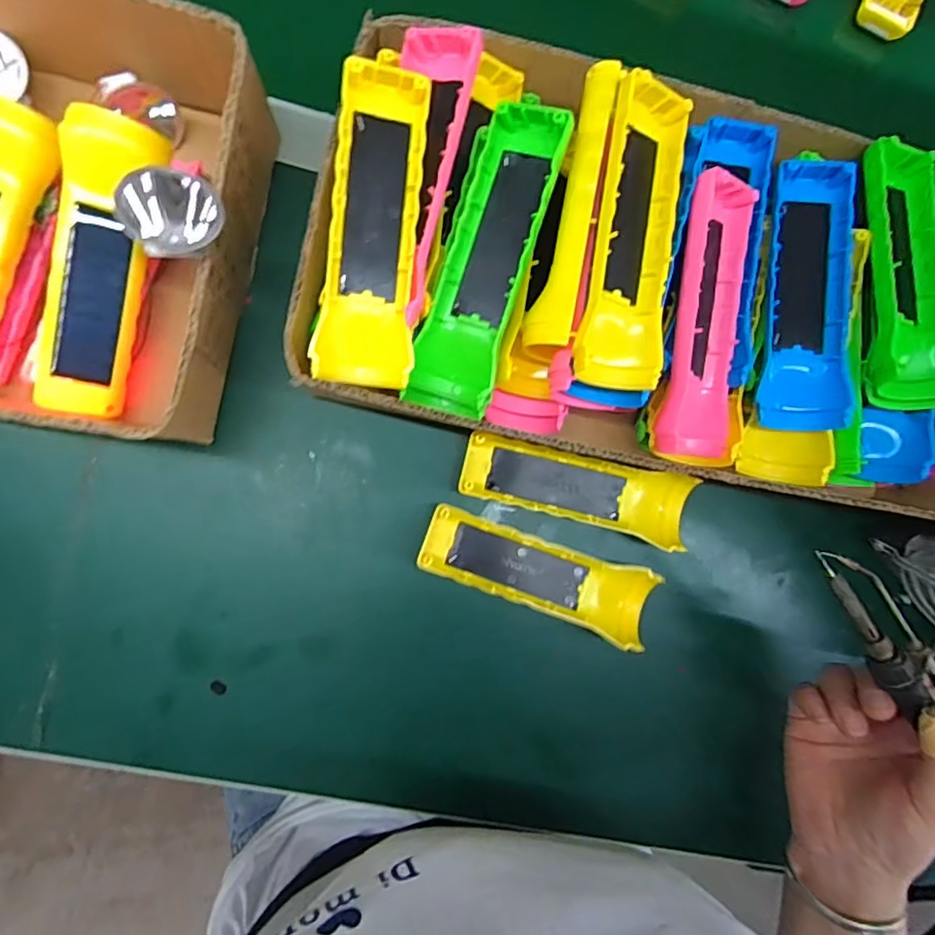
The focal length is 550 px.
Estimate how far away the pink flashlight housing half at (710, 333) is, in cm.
32.0
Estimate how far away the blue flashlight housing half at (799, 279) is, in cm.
32.4
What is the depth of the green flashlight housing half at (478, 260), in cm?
29.9
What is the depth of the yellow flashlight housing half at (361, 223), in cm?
28.6
